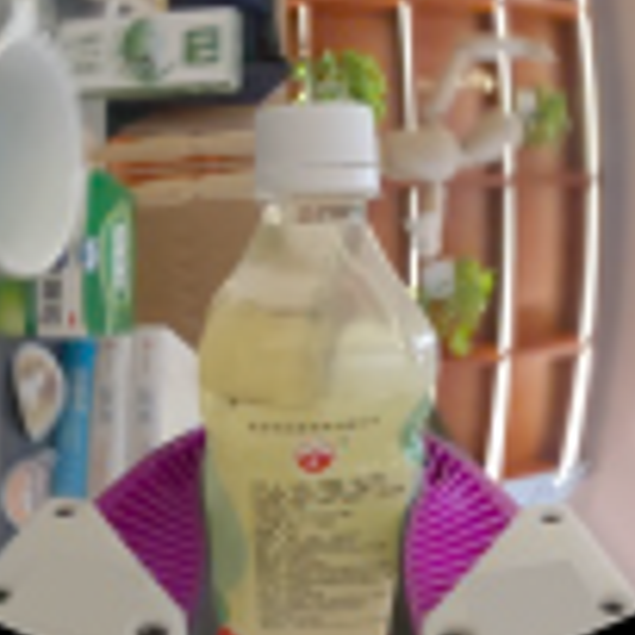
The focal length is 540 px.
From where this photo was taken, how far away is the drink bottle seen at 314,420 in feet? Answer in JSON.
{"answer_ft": 0.3}
